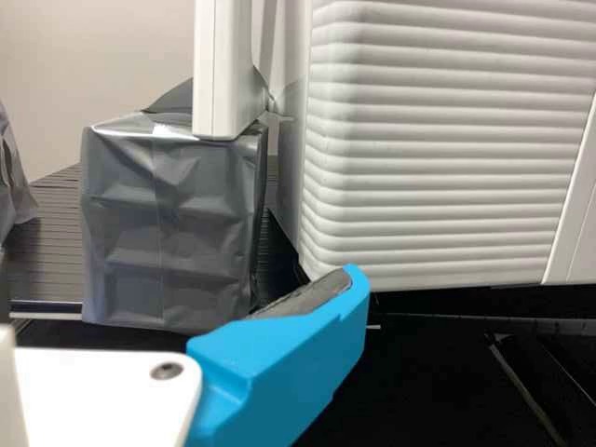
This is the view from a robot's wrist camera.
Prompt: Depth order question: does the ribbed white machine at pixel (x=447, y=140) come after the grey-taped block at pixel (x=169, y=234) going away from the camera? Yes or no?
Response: no

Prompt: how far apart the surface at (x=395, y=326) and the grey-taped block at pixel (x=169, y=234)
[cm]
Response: approx. 15.8 centimeters

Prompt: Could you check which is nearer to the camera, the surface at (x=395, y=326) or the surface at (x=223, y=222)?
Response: the surface at (x=223, y=222)

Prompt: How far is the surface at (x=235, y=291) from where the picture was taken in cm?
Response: approx. 22.4 centimeters

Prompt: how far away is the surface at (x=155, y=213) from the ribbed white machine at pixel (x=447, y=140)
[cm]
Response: approx. 14.5 centimeters

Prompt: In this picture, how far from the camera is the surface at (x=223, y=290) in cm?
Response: approx. 22.3 centimeters

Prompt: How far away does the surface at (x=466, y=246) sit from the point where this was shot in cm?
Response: approx. 20.2 centimeters

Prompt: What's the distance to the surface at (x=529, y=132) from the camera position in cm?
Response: approx. 18.4 centimeters

